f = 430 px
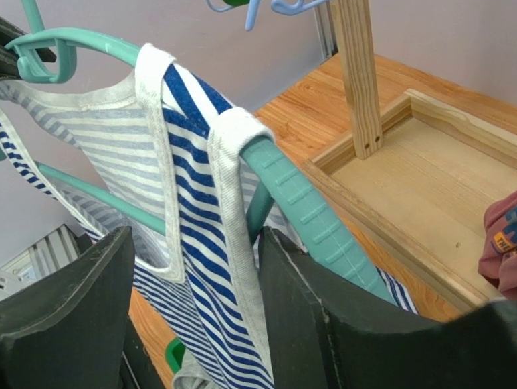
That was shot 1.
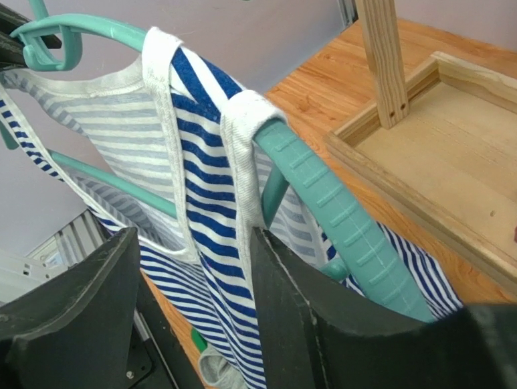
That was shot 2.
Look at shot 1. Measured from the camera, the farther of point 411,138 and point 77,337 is point 411,138.
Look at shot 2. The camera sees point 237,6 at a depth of 0.84 metres.
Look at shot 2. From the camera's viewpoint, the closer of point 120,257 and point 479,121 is point 120,257.
